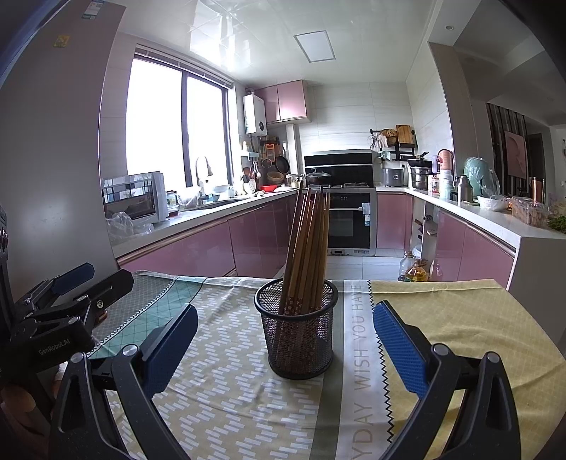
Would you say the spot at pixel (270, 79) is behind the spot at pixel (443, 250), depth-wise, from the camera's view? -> Yes.
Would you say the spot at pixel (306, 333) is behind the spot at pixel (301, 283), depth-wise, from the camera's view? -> No.
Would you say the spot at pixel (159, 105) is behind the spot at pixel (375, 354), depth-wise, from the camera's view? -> Yes.
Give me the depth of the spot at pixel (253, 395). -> 19.6 cm.
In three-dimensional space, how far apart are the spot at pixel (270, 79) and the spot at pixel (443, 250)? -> 262.4 cm.
